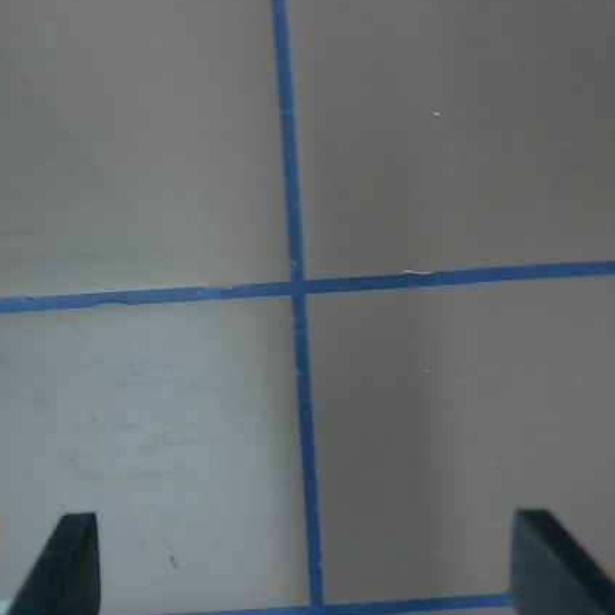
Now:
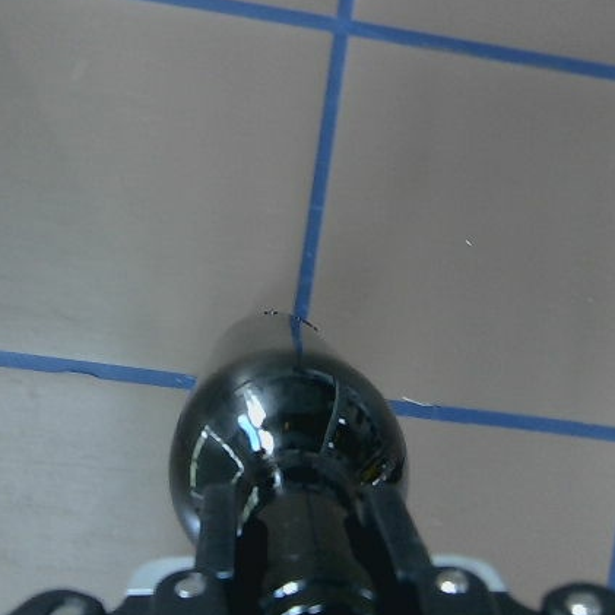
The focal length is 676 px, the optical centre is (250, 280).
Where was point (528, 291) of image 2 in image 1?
[506, 148]
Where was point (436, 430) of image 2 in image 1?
[441, 293]
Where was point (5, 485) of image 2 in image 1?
[69, 411]
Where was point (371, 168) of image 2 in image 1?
[334, 63]
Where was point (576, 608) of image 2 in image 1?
on the gripper
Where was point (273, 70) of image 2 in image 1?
out of view
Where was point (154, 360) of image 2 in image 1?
[173, 279]
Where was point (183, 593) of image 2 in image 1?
on the gripper
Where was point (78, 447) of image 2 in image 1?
[124, 368]
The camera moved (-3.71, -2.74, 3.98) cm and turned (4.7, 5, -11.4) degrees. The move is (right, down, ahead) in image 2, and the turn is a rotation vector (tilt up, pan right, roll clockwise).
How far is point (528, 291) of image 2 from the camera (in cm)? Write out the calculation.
Match in image 1: (506, 148)
Lens distortion: small
Corrected for the turn = (506, 148) rotated by (-4.7, -5, 11.4) degrees = (453, 253)
Shift in x = 453 - 528 = -75 px
Pixels from centre = 453 - 250 = 203 px
Depth = (focal length · move right - pixels from centre · move ahead) / shift = (676 · (-3.71) - 203 · 3.98) / (-75) = (-2507.96 - 807.94) / (-75) = -3315.9 / (-75) = 44.2 cm
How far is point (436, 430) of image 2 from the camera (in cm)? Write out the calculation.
Match in image 1: (441, 293)
Lens distortion: small
Corrected for the turn = (441, 293) rotated by (-4.7, -5, 11.4) degrees = (368, 379)
Shift in x = 368 - 436 = -68 px
Pixels from centre = 368 - 250 = 118 px
Depth = (focal length · move right - pixels from centre · move ahead) / shift = (676 · (-3.71) - 118 · 3.98) / (-68) = (-2507.96 - 469.64) / (-68) = -2977.6 / (-68) = 43.8 cm
